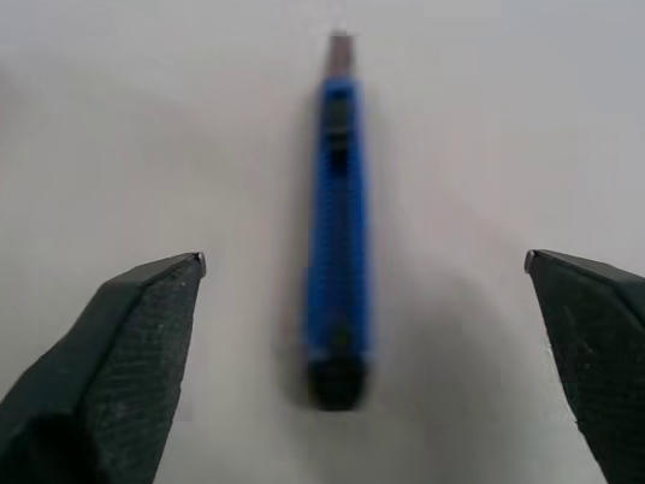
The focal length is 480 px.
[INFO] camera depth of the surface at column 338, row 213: 0.12 m
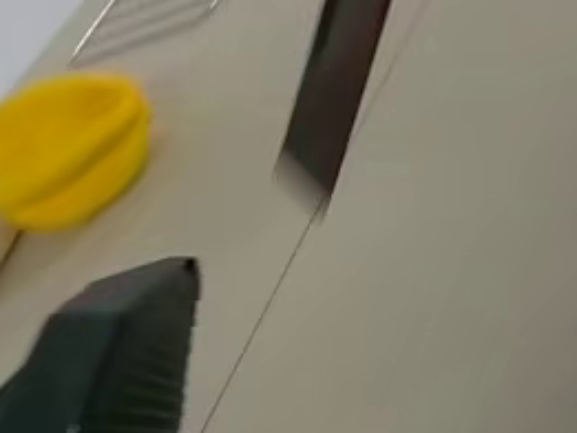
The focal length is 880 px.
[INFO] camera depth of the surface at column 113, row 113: 0.44 m
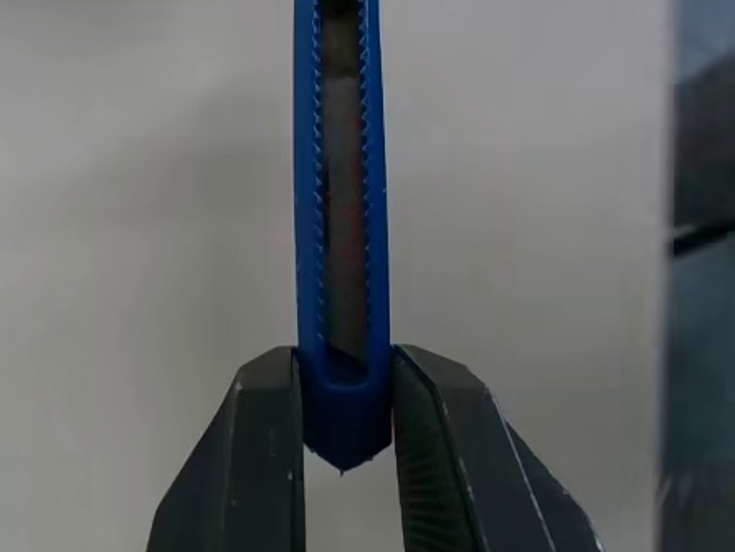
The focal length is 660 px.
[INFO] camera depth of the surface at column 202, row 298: 0.12 m
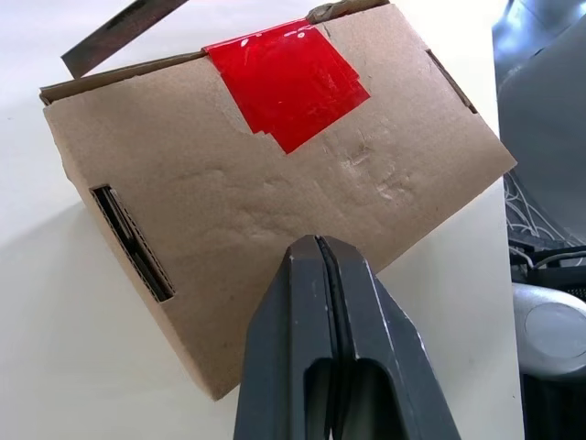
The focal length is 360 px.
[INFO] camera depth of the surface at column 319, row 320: 0.06 m
